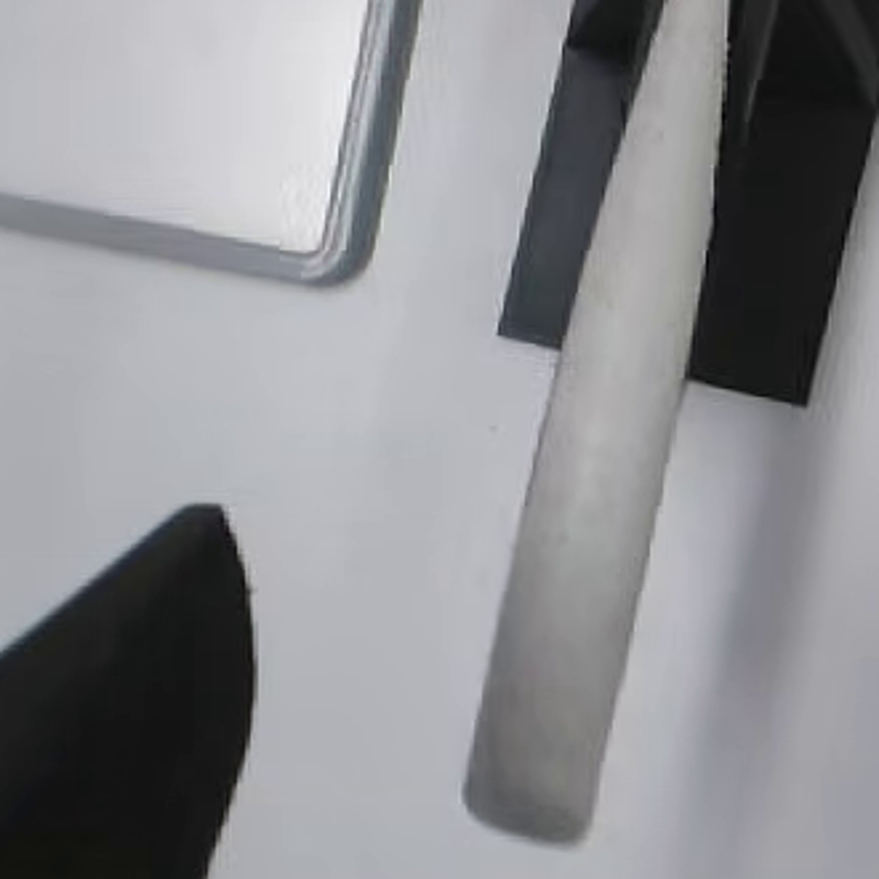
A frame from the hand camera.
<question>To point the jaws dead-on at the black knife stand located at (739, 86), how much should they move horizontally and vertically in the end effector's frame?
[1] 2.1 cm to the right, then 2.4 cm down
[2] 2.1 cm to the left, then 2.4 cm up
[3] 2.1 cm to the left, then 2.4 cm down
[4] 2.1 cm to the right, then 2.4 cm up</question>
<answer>[4]</answer>
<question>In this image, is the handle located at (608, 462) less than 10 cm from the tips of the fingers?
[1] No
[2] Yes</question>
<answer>[2]</answer>
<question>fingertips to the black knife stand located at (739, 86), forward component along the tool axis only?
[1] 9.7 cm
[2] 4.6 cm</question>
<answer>[1]</answer>
